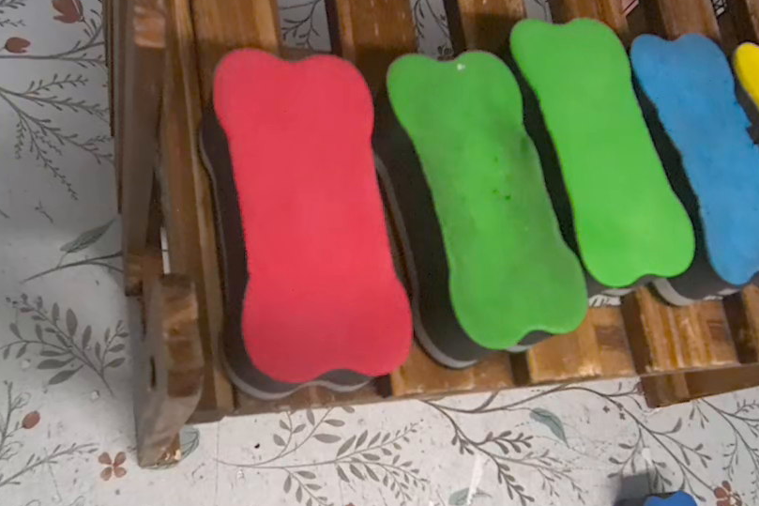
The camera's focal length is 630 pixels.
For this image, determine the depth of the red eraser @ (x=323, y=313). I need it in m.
0.126 meters.
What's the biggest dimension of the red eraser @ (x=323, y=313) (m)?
0.067 meters.
